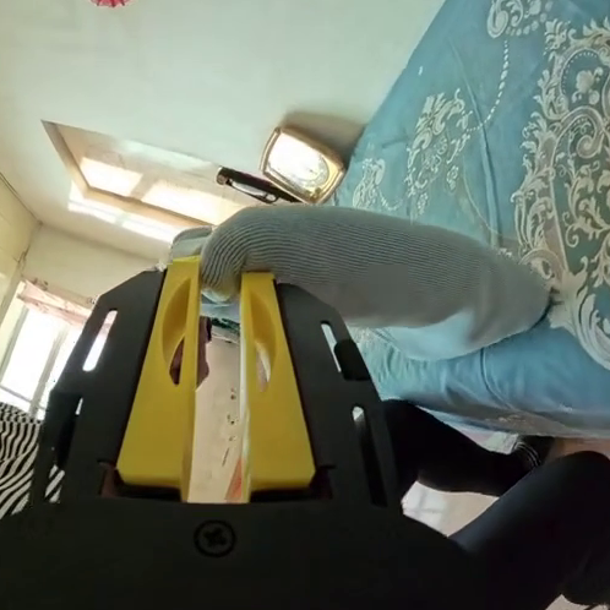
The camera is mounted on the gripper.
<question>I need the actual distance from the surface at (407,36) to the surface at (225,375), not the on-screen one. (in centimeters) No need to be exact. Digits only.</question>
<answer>416</answer>
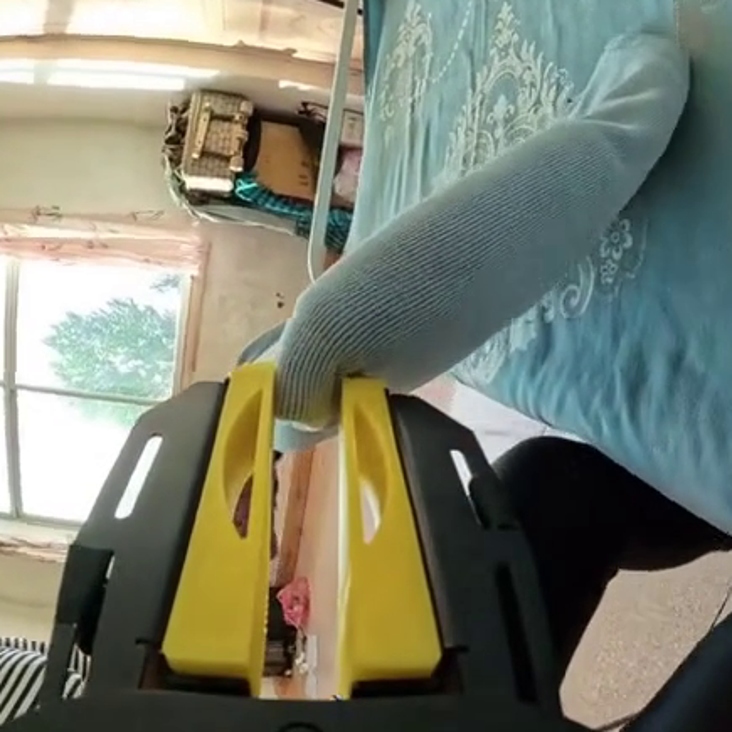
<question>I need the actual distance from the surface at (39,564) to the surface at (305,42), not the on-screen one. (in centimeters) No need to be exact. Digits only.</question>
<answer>525</answer>
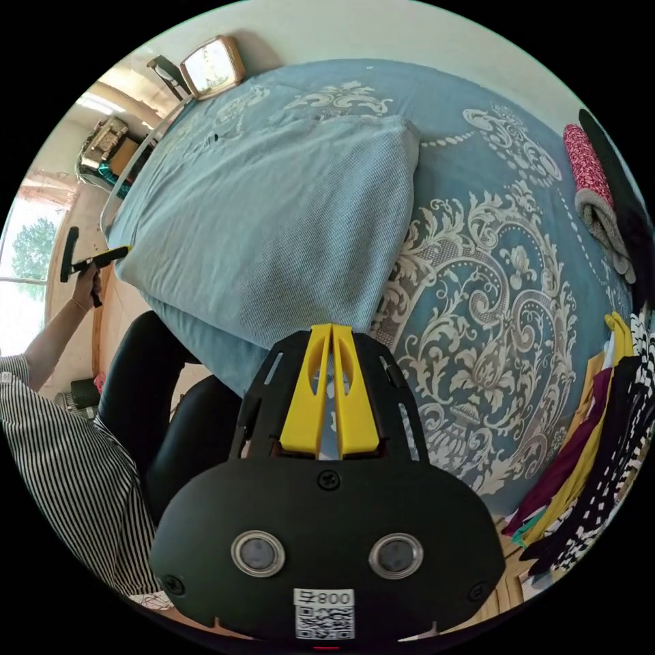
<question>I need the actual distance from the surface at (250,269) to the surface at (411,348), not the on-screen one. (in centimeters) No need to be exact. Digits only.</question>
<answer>26</answer>
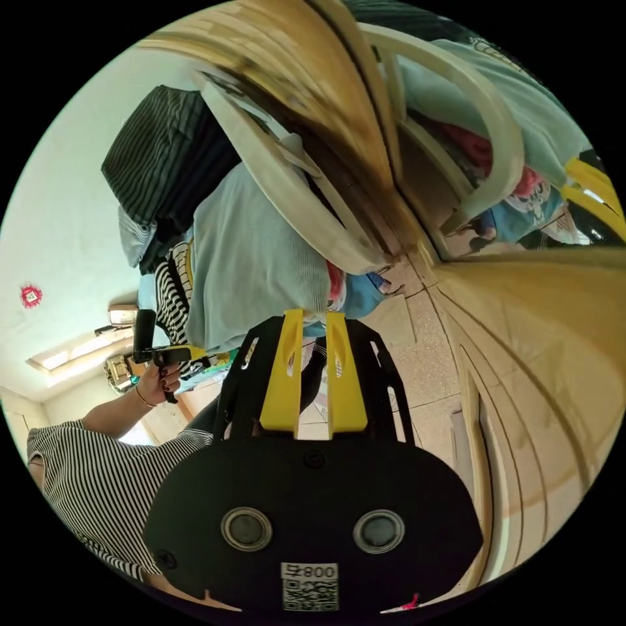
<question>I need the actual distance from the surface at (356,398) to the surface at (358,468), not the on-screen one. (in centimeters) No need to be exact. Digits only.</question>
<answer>3</answer>
